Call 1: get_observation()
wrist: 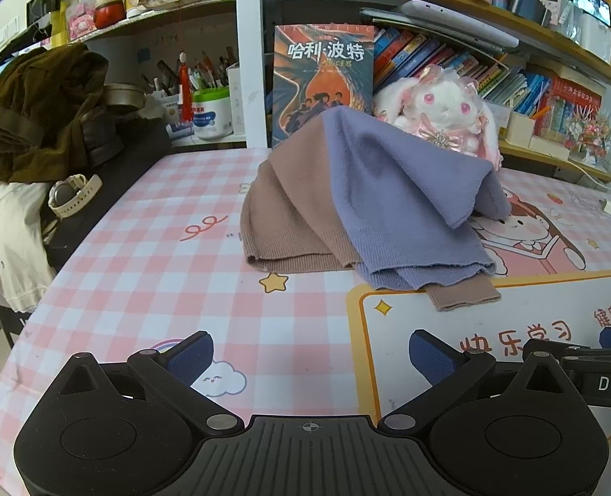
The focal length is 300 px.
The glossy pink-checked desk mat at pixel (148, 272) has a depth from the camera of 27 centimeters.
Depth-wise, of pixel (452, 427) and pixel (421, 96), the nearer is pixel (452, 427).
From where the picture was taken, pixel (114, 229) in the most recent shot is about 34 centimeters away.
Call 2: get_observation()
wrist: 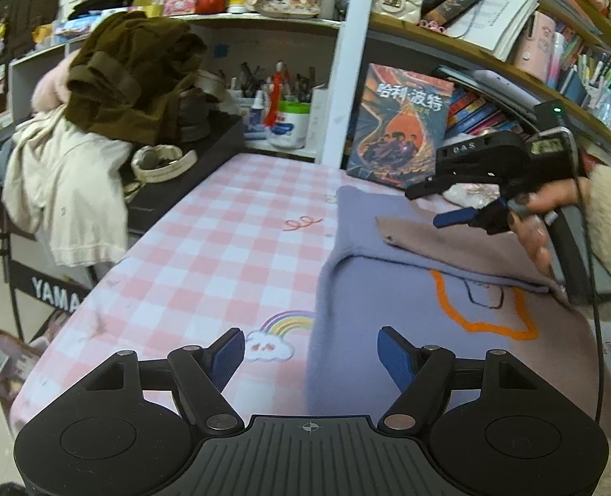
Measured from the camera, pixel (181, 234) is 33 centimeters away.
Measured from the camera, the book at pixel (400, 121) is 51 centimeters away.
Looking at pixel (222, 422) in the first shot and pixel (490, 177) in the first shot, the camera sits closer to pixel (222, 422) in the first shot.
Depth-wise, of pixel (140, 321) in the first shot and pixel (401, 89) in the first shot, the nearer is pixel (140, 321) in the first shot.
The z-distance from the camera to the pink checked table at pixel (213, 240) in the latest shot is 33 centimeters.
